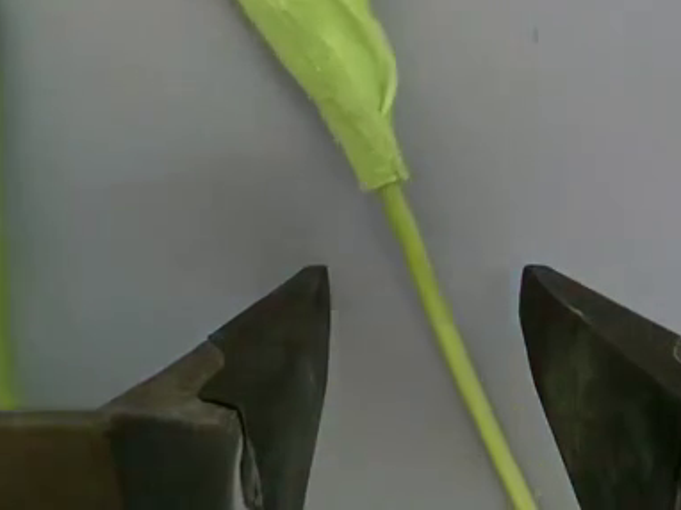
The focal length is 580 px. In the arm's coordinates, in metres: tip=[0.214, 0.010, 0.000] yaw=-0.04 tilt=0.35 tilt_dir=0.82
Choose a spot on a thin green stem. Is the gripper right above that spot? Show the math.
Thin green stem: pixel (435, 311)
Where the gripper would land: (416, 286)
Gap right in the picture ≈ 0.004 m
Gap up in the picture ≈ -0.006 m
Picture right, in the arm's axes = (cos(yaw), sin(yaw)) = (cos(-0.04), sin(-0.04)) = (0.999, -0.040)
Picture up, in the arm's axes = (-sin(yaw), cos(yaw)) = (0.040, 0.999)
Move = gap right * picture right + gap up * picture up = 0.004 * (0.999, -0.040) + (-0.006) * (0.040, 0.999) = (0.004, -0.006) m
Target = tip + move = (0.214, 0.010) + (0.004, -0.006) = (0.218, 0.004) m
Length of the move = sqrt(0.004^2 + (-0.006)^2) = 0.007 m
Lined up (within 0.02 m)? 0.007 < 0.02, so yes
